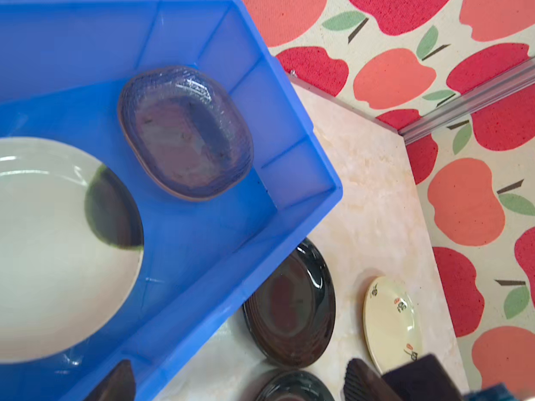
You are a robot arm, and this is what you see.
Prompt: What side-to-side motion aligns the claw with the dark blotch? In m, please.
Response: 0.110 m left

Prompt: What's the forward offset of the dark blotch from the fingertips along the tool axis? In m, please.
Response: 0.166 m

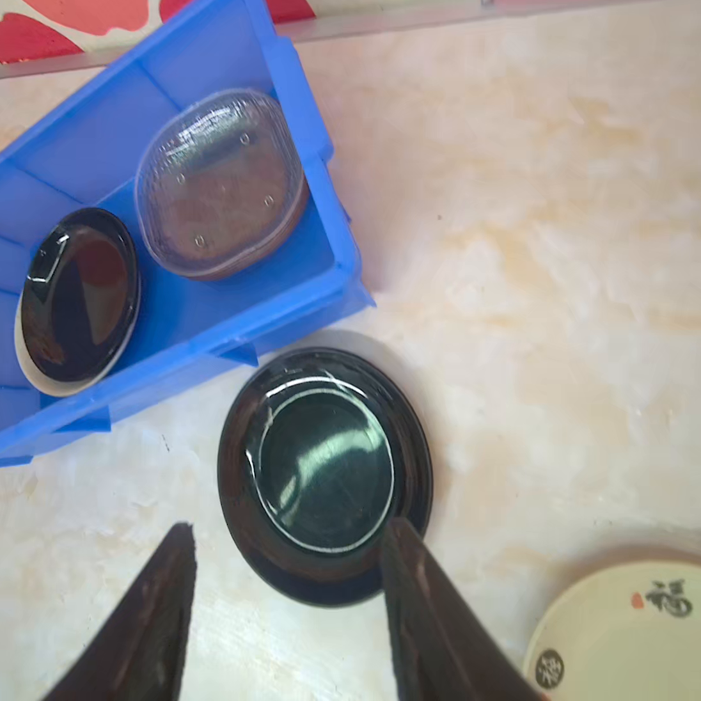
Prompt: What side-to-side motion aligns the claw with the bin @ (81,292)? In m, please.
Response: 0.193 m left

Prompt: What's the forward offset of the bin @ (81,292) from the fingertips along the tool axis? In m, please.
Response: 0.312 m

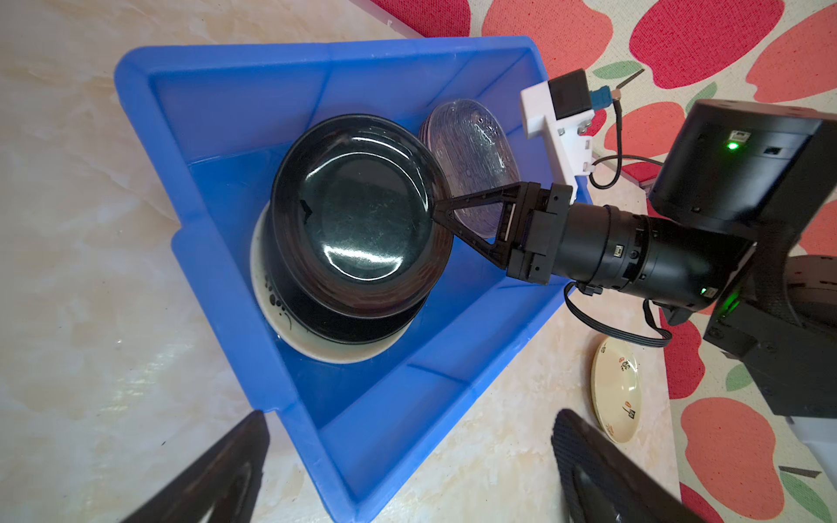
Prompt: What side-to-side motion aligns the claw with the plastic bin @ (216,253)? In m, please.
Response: 0.090 m left

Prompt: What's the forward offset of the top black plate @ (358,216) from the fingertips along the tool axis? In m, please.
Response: 0.158 m

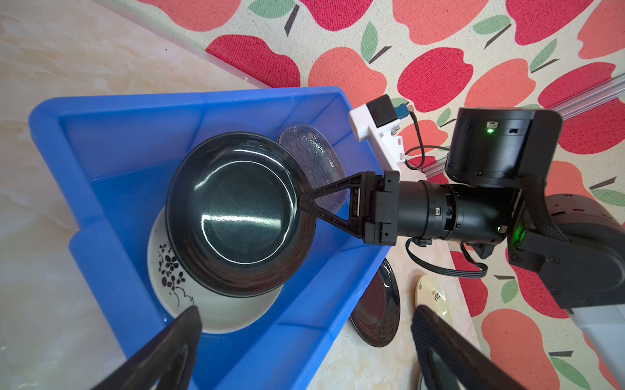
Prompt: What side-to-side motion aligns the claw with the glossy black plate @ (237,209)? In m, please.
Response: 0.071 m left

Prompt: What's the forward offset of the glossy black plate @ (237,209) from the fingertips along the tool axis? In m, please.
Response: 0.133 m

